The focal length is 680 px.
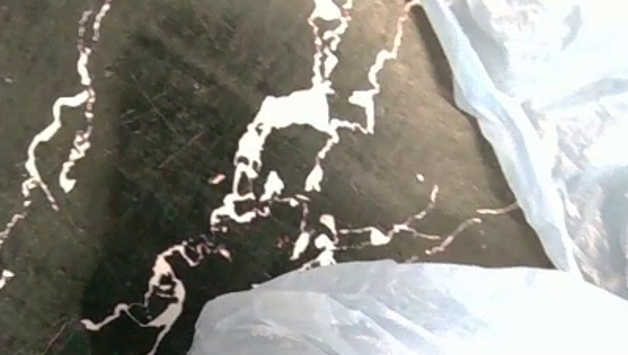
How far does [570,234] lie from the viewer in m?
0.146

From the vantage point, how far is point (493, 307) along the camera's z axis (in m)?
0.144

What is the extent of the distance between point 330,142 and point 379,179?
13 millimetres

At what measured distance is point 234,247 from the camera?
0.145 metres

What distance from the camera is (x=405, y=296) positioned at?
0.143 m

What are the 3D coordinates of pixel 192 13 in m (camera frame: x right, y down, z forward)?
(-0.024, -0.032, 0.134)

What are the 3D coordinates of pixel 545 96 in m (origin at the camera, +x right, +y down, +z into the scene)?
(0.043, -0.015, 0.140)

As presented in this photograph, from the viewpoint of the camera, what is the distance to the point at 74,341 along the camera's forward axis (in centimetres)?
13.5

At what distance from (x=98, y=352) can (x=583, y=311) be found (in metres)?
0.104

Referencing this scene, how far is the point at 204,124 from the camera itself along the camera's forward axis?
0.457 ft

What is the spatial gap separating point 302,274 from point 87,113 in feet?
0.185

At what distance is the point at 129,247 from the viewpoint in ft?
0.474

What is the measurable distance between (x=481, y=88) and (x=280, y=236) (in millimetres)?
49

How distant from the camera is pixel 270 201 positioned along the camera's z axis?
143 mm

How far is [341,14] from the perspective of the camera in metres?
0.136

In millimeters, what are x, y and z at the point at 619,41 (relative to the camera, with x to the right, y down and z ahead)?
(55, -24, 139)

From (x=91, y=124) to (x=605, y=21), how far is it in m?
0.099
